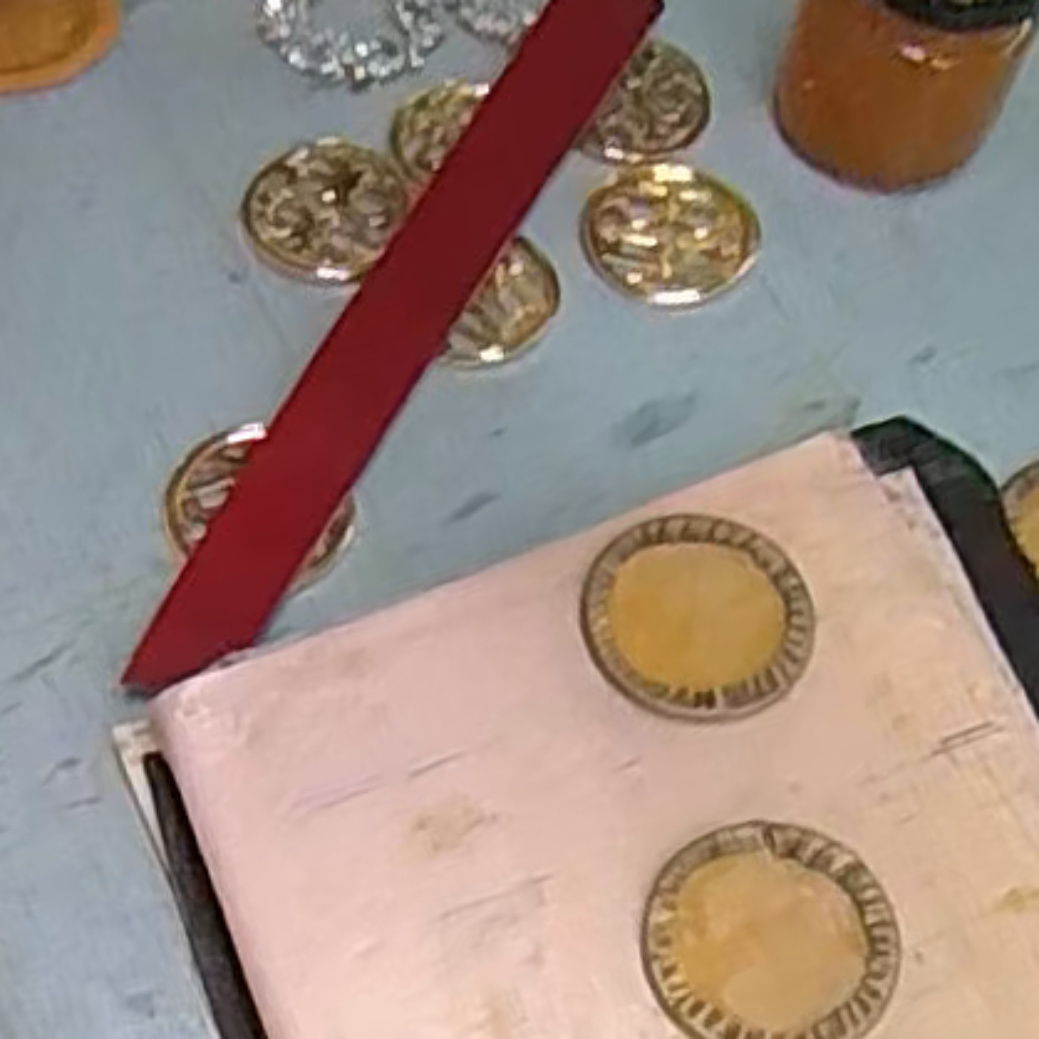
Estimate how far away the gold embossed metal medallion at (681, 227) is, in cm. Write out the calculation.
Edges: (580, 235), (761, 235)
True size ≈ 4.9 cm
Apparent size = 761 − 580 = 181 px
Focal length ≈ 1530 px
Distance = focal length × true size / apparent size = 1530 × 4.9 / 181 = 41.4 cm
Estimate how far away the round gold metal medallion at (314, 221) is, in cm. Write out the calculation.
Edges: (239, 205), (409, 205)
True size ≈ 4.6 cm
Apparent size = 409 − 239 = 170 px
Distance = focal length × true size / apparent size = 1530 × 4.6 / 170 = 41.4 cm
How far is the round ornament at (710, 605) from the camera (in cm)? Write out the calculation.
Edges: (579, 615), (815, 615)
True size ≈ 4.9 cm
Apparent size = 815 − 579 = 236 px
Distance = focal length × true size / apparent size = 1530 × 4.9 / 236 = 31.8 cm
